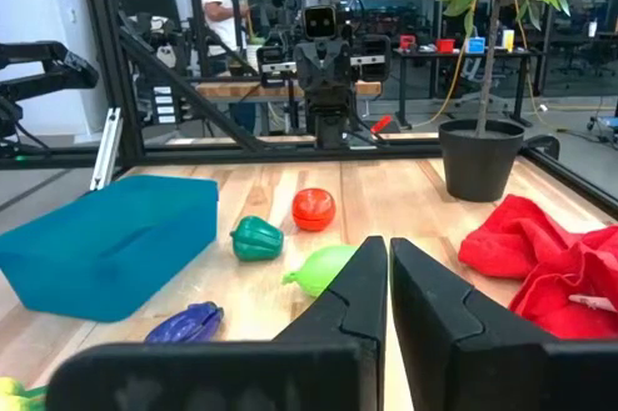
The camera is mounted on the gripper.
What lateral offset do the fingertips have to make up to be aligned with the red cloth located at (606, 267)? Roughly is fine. Something like 7 inches to the right.
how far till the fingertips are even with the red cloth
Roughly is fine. 7 inches more.
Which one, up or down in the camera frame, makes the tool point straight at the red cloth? Should be down.
